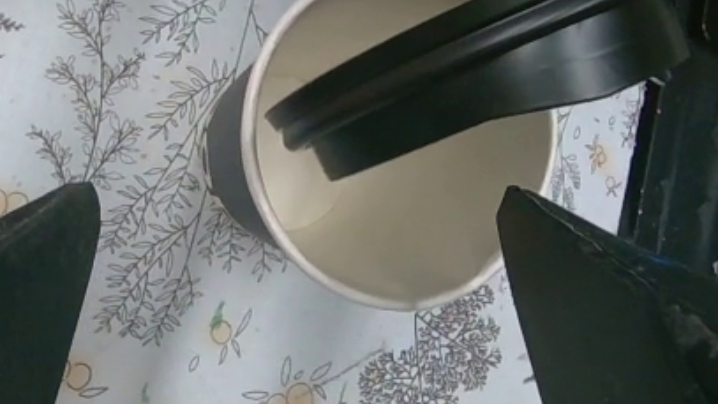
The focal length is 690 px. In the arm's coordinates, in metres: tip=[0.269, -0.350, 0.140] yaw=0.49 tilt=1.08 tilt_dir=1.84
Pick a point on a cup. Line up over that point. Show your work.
Cup: pixel (399, 235)
Spot straight below the gripper: (285, 204)
Gap right in the picture ≈ 0.054 m
Gap up in the picture ≈ -0.007 m
Picture right, in the arm's axes = (cos(yaw), sin(yaw)) = (cos(0.49), sin(0.49)) = (0.882, 0.471)
Picture up, in the arm's axes = (-sin(yaw), cos(yaw)) = (-0.471, 0.882)
Move = gap right · picture right + gap up · picture up = 0.054 · (0.882, 0.471) + (-0.007) · (-0.471, 0.882) = (0.051, 0.019) m
New position = tip + move = (0.269, -0.350) + (0.051, 0.019) = (0.320, -0.331) m
Distance to move = √(0.051² + 0.019²) = 0.054 m
Lined up to begin with (within 0.02 m)? 0.054 ≥ 0.02, so no
